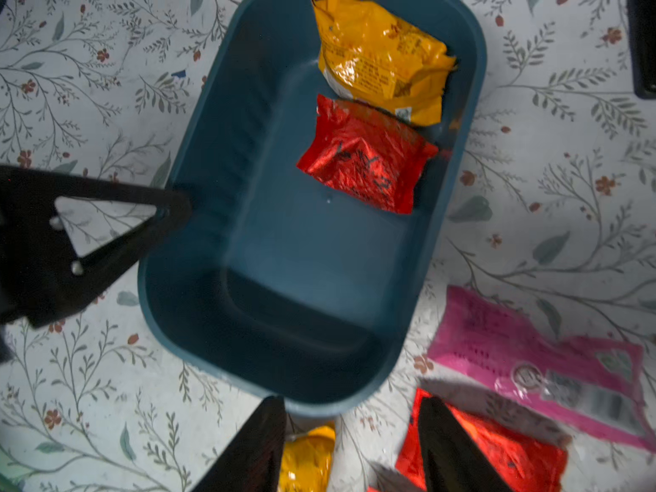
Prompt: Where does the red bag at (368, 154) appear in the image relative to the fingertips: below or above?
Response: Above.

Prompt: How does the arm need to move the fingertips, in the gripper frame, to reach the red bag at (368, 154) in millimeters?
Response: 7 millimeters to the right / 56 millimeters up / 130 millimeters forward.

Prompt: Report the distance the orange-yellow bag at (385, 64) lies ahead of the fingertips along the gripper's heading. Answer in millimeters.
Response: 158 millimeters.

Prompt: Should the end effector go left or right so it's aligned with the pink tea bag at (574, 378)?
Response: Right.

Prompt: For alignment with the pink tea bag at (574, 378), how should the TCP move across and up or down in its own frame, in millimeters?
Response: 117 millimeters to the right / 38 millimeters down.

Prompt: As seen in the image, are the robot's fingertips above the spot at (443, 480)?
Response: Yes.

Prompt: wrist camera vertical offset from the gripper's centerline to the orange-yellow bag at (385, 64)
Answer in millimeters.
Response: 106 millimeters up.

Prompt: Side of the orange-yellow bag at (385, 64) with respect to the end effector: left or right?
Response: Right.

